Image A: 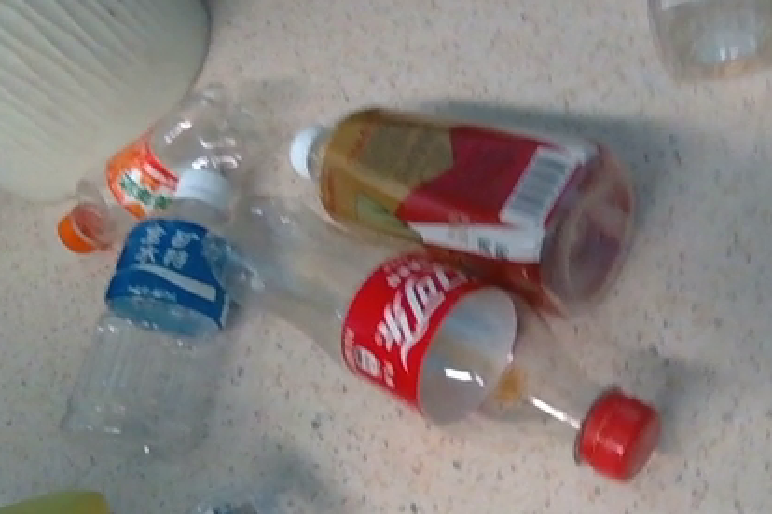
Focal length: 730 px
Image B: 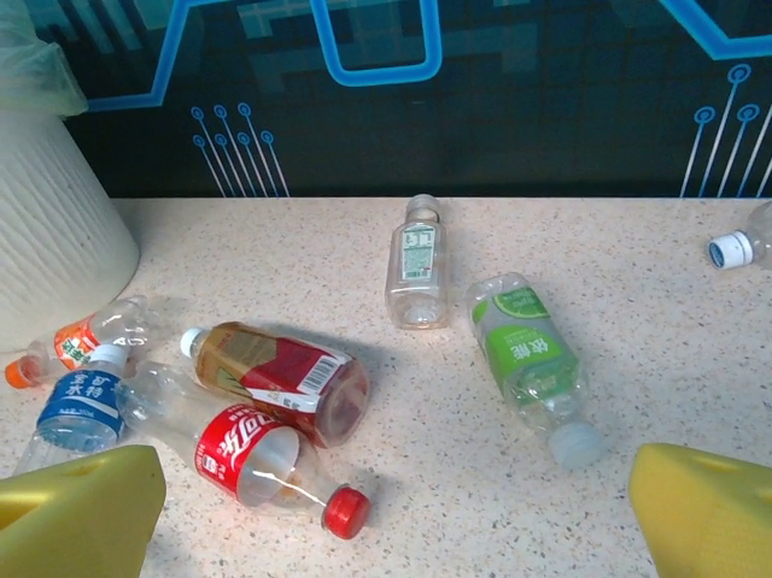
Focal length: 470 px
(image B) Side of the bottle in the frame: left.
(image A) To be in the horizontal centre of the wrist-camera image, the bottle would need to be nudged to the left.
